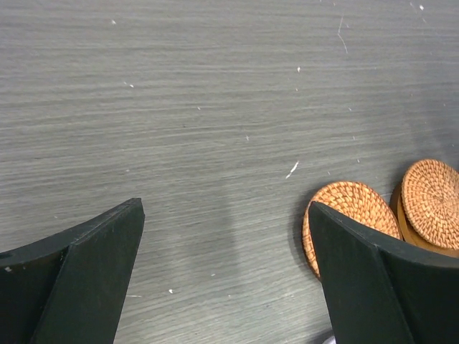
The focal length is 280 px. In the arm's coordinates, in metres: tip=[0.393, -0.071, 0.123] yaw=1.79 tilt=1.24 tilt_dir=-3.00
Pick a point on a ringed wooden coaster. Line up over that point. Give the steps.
Ringed wooden coaster: at (431, 182)
Where the gripper would land: (197, 231)
Gap right in the picture ≈ 0.250 m
Gap up in the picture ≈ 0.061 m
Picture right, in the arm's axes = (cos(yaw), sin(yaw)) = (cos(1.79), sin(1.79)) = (-0.217, 0.976)
Picture up, in the arm's axes = (-sin(yaw), cos(yaw)) = (-0.976, -0.217)
Move = gap right * picture right + gap up * picture up = 0.250 * (-0.217, 0.976) + 0.061 * (-0.976, -0.217) = (-0.114, 0.231) m
Goal = tip + move = (0.393, -0.071) + (-0.114, 0.231) = (0.279, 0.160) m
Length of the move = sqrt((-0.114)^2 + 0.231^2) = 0.258 m
Lined up before moving (within 0.02 m)? 0.258 >= 0.02, so no
